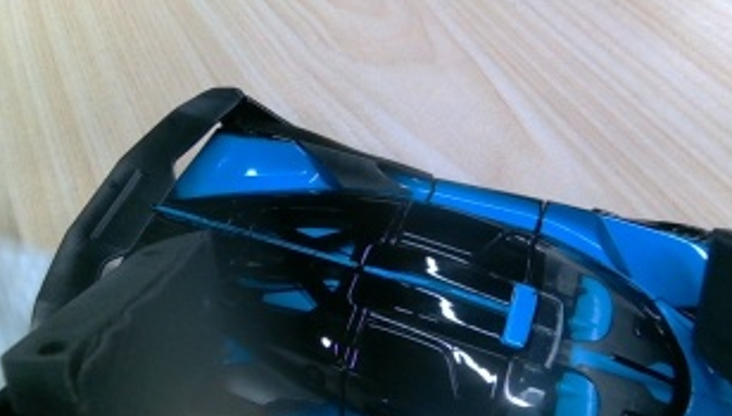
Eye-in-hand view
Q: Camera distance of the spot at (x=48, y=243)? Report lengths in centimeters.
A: 15.0 centimetres.
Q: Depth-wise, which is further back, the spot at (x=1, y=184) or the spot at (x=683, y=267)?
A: The spot at (x=1, y=184).
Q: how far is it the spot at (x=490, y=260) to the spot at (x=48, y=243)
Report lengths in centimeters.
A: 12.4 centimetres.
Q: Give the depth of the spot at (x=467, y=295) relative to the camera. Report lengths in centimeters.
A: 8.7 centimetres.
